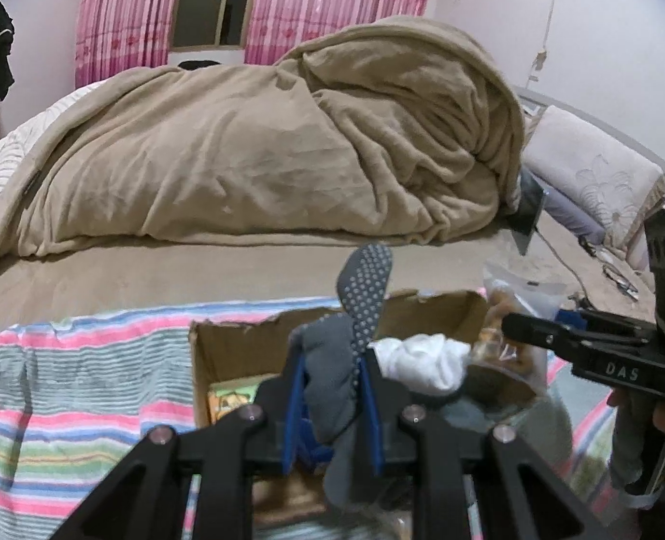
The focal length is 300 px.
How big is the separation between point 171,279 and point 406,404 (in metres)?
0.327

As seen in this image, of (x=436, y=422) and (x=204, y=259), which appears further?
(x=204, y=259)

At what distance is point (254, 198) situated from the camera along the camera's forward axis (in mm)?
374

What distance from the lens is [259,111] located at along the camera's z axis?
39.4 centimetres

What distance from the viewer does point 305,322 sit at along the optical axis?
0.208 meters

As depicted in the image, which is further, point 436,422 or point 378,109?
point 378,109

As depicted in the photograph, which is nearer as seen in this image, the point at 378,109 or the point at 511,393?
the point at 511,393

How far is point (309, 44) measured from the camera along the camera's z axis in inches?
18.46

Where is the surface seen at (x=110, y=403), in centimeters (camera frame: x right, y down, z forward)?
(-18.8, 11.0, 18.0)

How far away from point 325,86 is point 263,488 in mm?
588

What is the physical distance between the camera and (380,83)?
41.1cm

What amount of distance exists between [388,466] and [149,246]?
0.411 metres

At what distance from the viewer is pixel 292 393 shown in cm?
8.6

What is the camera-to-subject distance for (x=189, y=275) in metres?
0.336

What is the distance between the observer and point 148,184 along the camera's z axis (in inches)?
12.38

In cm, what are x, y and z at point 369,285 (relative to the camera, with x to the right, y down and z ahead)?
(1.7, 0.7, 13.8)

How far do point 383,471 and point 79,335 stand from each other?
281mm

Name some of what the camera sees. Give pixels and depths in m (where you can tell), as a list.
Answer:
- heaped beige blanket (259,154): 0.362 m
- white cloth (424,358): 0.184 m
- open cardboard box (235,343): 0.195 m
- pillow (592,174)
